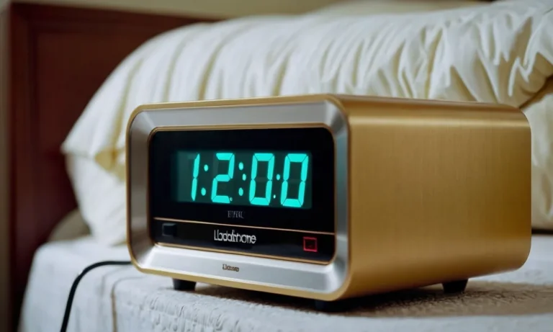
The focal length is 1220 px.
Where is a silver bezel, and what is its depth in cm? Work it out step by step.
Position in the image: (215, 259)
Edge pixels: (129, 179), (347, 220)
Apparent size = √((347 - 129)² + (220 - 179)²) = 222 px
Real size ≈ 15.2 cm
Distance from the camera = focal length · real size / apparent size = 1220 · 15.2 / 222 = 83.5 cm
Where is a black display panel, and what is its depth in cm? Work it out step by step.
Position in the image: (245, 189)
Edge pixels: (148, 179), (333, 196)
Apparent size = √((333 - 148)² + (196 - 179)²) = 186 px
Real size ≈ 12.7 cm
Distance from the camera = focal length · real size / apparent size = 1220 · 12.7 / 186 = 83.3 cm
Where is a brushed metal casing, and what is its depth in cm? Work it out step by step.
Position in the image: (380, 193)
Edge pixels: (129, 196), (530, 190)
Apparent size = √((530 - 129)² + (196 - 190)²) = 401 px
Real size ≈ 26.1 cm
Distance from the camera = focal length · real size / apparent size = 1220 · 26.1 / 401 = 79.4 cm
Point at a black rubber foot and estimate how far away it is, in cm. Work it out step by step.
Position in the image: (330, 306)
Edge pixels: (315, 305), (347, 307)
Apparent size = √((347 - 315)² + (307 - 305)²) = 32 px
Real size ≈ 2.1 cm
Distance from the camera = focal length · real size / apparent size = 1220 · 2.1 / 32 = 80.1 cm
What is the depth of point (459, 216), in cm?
79.9
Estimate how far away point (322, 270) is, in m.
0.774
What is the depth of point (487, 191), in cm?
82.3
